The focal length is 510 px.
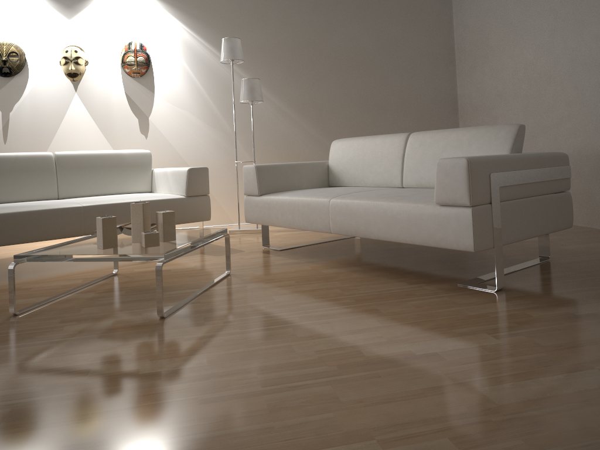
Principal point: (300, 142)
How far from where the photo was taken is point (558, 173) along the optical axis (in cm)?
256

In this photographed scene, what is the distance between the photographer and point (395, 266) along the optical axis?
2.77 m

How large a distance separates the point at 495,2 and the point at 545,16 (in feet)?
2.32

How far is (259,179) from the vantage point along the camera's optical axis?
3.36 m

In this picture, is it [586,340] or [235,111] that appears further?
[235,111]

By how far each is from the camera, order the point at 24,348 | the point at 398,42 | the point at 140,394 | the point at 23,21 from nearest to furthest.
the point at 140,394 < the point at 24,348 < the point at 23,21 < the point at 398,42

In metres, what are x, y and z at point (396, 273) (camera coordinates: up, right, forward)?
(-0.66, 0.49, 2.61)

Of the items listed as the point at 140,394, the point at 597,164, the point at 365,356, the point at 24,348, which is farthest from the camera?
the point at 597,164

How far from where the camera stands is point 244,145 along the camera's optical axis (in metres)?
4.96

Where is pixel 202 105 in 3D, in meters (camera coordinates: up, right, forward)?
(0.35, -0.93, 4.88)

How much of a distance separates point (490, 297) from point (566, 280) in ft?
1.57

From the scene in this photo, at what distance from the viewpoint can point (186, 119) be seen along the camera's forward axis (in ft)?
15.9

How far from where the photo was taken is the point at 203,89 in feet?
16.0

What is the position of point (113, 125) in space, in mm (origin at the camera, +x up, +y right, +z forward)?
(157, -1701, 4691)

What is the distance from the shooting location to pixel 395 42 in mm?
5355

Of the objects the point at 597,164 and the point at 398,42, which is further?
the point at 398,42

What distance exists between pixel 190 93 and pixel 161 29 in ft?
2.15

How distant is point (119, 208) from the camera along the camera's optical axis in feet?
10.9

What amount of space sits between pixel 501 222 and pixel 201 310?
4.37ft

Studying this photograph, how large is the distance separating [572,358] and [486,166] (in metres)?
0.88

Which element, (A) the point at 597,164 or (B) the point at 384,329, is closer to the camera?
(B) the point at 384,329

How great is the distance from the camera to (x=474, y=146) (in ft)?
9.22

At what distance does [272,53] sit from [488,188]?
325cm
